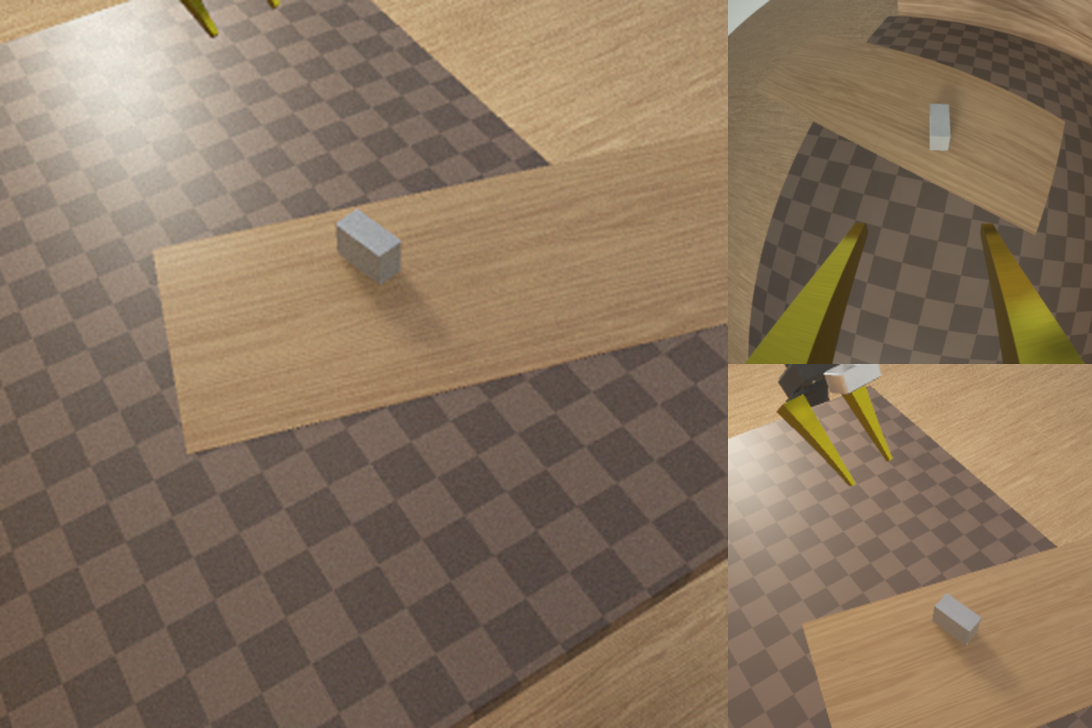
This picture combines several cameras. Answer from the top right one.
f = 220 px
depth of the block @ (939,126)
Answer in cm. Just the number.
30.0
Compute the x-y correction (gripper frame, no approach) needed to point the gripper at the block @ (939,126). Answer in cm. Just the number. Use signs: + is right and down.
(1.2, -0.7)
